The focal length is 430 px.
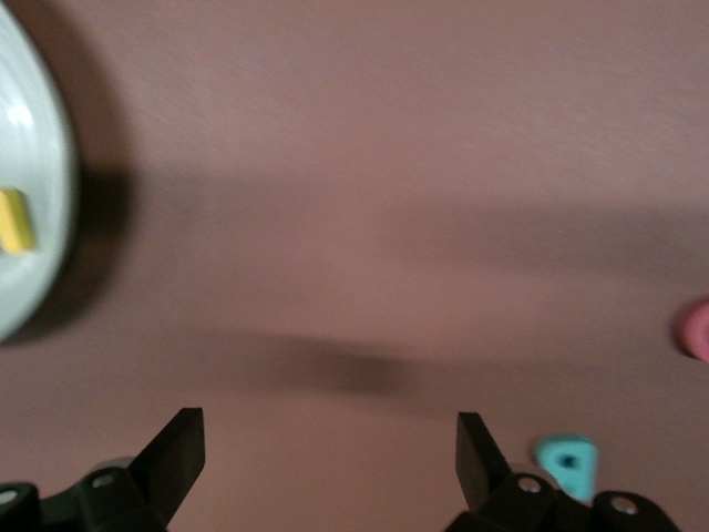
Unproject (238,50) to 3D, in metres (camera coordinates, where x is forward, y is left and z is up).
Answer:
(0.190, 0.053, 0.098)

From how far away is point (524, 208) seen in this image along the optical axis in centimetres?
19.8

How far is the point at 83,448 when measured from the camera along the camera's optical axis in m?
0.24

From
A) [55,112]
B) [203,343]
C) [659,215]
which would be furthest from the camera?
[203,343]

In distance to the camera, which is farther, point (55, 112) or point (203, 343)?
point (203, 343)

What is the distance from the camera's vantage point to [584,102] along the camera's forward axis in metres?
0.19

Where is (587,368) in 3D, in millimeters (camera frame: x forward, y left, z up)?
(213, -115, -49)

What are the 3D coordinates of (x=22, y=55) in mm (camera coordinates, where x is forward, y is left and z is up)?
(167, 131, 84)

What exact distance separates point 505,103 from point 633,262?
0.313 ft

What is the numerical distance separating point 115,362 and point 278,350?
0.297 feet

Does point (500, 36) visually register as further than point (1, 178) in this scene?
No

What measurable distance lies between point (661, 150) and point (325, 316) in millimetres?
171

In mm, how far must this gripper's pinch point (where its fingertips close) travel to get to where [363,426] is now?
69

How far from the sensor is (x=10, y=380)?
0.24 meters

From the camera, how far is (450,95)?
0.19 metres

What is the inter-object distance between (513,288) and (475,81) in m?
0.10

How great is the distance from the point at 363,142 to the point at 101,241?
0.14m

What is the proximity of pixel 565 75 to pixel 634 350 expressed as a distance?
0.440 ft

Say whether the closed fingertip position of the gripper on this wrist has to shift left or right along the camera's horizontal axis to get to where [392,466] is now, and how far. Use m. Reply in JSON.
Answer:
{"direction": "right", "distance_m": 0.029}

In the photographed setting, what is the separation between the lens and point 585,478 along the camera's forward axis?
217 millimetres

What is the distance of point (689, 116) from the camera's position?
184 mm

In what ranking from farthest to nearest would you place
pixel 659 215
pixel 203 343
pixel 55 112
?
pixel 203 343, pixel 659 215, pixel 55 112

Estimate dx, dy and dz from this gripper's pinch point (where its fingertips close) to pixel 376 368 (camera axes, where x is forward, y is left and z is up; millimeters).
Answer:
(56, -20, 12)

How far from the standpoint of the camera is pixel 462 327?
213 mm

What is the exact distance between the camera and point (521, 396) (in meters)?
0.22

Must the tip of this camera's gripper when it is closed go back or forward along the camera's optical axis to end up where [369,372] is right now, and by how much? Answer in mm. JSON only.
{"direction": "forward", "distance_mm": 57}
